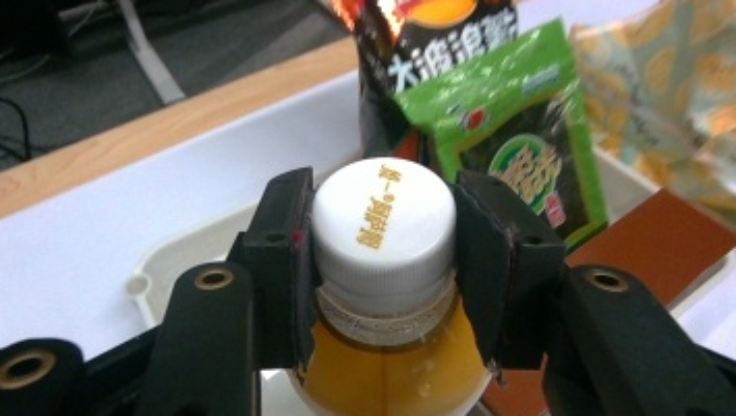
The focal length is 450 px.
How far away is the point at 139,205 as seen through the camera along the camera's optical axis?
1.116 ft

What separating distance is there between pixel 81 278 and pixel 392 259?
0.294m

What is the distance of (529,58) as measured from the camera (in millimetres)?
260

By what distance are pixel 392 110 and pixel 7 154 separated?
1.474 metres

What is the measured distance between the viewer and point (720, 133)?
0.954ft

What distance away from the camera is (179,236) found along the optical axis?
27.6 cm

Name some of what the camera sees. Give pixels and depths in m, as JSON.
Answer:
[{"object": "bottle", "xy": [382, 359], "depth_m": 0.100}]

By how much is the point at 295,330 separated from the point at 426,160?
0.651 ft

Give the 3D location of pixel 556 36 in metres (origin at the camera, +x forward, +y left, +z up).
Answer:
(0.266, -0.110, 0.101)

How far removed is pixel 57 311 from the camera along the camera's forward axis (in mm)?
282

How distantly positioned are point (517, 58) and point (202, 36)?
168.5 cm

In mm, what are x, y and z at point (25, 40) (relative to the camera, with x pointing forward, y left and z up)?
(1369, 1109, 544)

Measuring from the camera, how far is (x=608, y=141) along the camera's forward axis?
1.140 feet

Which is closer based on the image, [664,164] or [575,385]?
[575,385]

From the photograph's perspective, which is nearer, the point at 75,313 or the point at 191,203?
the point at 75,313

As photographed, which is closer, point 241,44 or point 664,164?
point 664,164

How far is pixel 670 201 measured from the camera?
0.916ft

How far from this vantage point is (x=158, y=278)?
0.274 meters
